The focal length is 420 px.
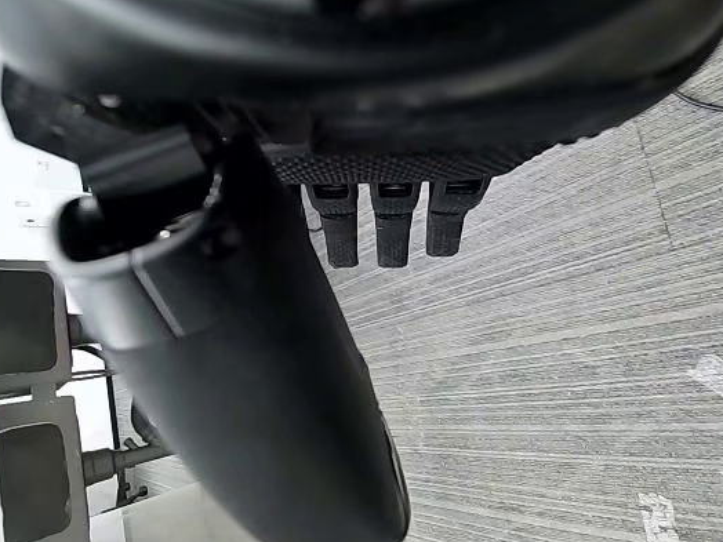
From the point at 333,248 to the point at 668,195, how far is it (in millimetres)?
570

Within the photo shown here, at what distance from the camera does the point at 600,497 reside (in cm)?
60.1

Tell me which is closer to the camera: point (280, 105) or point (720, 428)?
point (280, 105)

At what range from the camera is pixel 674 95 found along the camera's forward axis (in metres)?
0.541

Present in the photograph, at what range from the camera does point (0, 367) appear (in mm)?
787

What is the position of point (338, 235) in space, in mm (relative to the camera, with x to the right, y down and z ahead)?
(-8, -13, 153)

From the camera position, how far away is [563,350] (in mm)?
646

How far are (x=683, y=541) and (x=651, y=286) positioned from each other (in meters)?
0.348

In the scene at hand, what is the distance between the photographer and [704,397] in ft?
1.684

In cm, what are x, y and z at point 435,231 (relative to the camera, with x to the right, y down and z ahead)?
(2.7, -1.4, 15.4)

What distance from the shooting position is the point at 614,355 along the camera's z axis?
1.940 ft

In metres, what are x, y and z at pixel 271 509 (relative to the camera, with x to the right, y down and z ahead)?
(-0.013, 0.035, 0.059)

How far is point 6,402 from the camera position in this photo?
2.553 ft

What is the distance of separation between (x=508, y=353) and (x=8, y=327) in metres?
0.966

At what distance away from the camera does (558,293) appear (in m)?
0.652

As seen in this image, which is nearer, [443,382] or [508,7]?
[508,7]

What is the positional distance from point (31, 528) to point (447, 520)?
80.7 cm

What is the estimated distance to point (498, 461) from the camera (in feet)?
2.392

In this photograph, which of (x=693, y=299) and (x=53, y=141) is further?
(x=693, y=299)

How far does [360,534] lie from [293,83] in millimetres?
69

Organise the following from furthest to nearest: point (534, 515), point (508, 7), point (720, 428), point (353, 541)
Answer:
point (534, 515)
point (720, 428)
point (353, 541)
point (508, 7)

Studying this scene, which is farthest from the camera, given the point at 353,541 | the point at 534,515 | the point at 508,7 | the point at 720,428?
the point at 534,515
